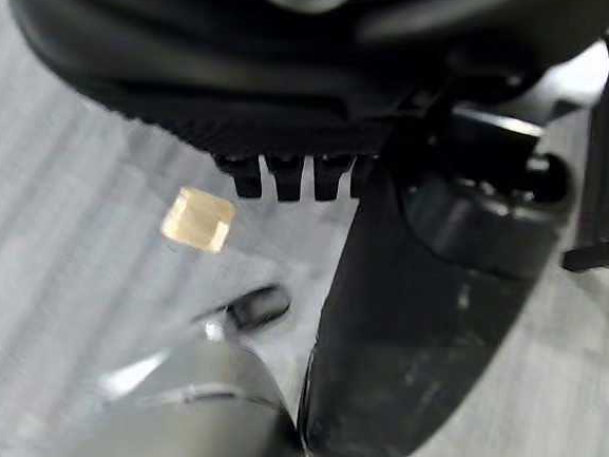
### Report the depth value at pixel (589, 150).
~76.3 cm

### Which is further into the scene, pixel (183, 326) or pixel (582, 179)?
pixel (582, 179)

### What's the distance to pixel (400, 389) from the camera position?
~6.7 cm

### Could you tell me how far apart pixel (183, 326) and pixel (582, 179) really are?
~93.9 cm

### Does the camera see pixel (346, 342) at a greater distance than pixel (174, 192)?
no

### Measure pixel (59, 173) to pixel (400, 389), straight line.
~81.8 cm

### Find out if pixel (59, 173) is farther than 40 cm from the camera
yes

